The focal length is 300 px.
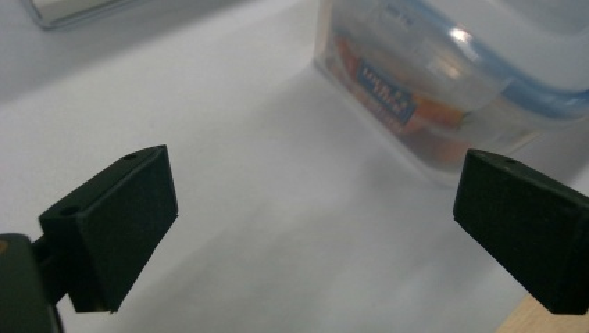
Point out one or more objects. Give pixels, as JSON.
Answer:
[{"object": "container wall", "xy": [385, 89]}]

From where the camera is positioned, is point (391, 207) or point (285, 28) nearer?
point (391, 207)

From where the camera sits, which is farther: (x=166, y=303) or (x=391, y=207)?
(x=391, y=207)

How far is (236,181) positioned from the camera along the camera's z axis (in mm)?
140

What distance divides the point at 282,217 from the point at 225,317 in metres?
0.04

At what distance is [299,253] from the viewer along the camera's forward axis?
0.12m

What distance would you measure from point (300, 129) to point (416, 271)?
8.5 cm

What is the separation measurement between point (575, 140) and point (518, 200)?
0.439 feet

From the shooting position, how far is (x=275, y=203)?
5.33 inches

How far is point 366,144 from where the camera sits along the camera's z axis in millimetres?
154

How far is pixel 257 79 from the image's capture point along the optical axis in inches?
6.80

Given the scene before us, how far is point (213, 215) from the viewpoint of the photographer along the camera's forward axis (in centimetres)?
13.1

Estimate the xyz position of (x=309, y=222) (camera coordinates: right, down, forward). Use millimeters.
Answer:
(7, 25, 132)

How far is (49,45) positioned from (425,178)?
22.6cm

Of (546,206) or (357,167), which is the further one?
(357,167)

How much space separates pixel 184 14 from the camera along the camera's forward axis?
0.648ft

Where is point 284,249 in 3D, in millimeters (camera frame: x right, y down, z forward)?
(-4, 35, 125)

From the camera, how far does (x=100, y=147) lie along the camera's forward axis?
0.14m
